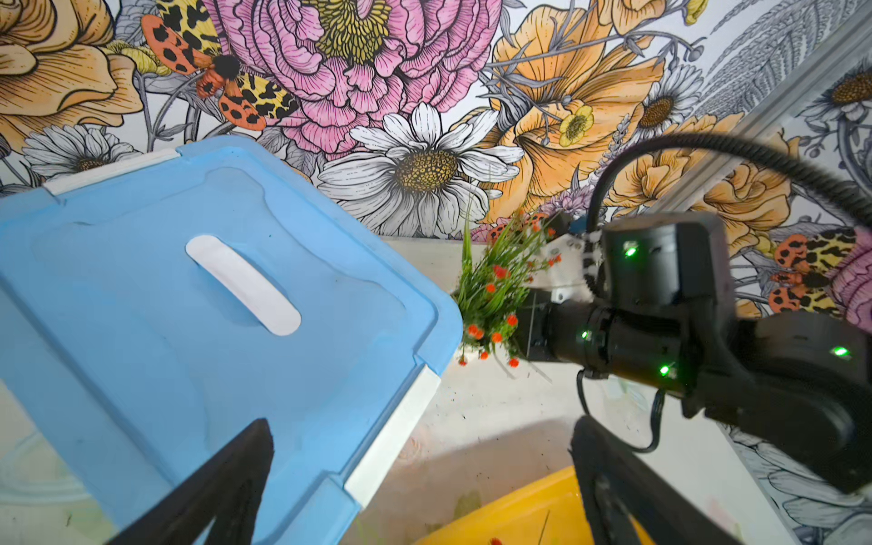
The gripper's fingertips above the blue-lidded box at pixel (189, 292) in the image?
no
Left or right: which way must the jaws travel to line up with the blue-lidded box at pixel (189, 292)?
left
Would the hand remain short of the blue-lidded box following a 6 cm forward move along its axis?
yes
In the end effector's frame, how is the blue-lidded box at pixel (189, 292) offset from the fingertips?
left by 17.6 cm, down by 3.3 cm, forward by 13.2 cm
